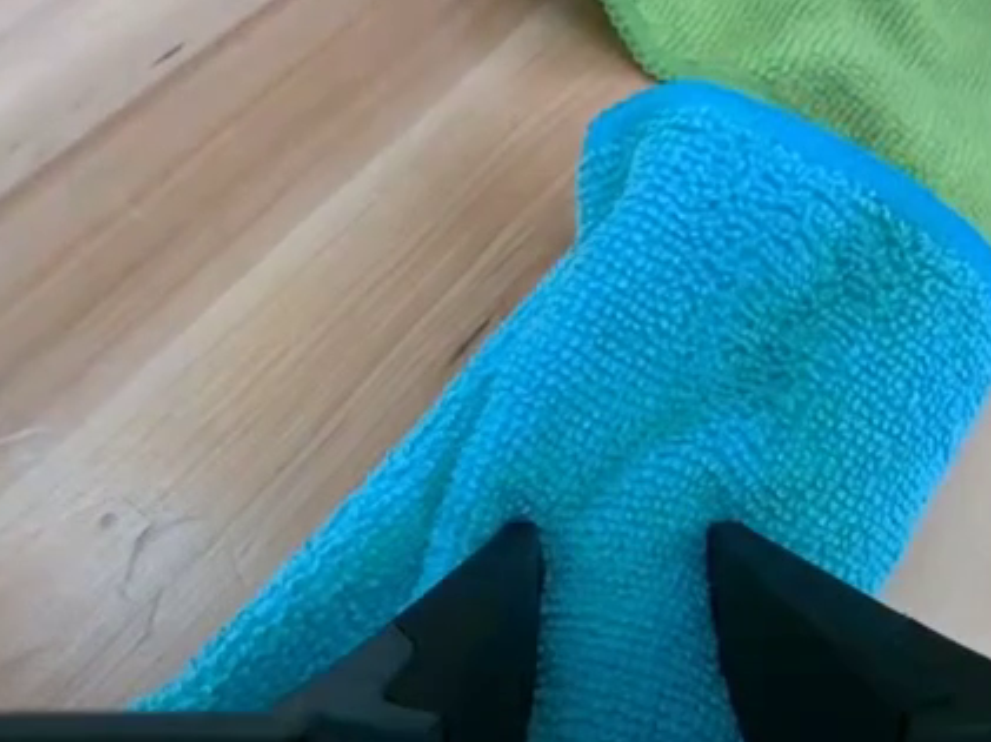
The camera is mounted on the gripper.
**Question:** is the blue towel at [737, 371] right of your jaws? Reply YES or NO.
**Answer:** YES

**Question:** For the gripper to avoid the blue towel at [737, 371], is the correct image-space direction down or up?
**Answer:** down

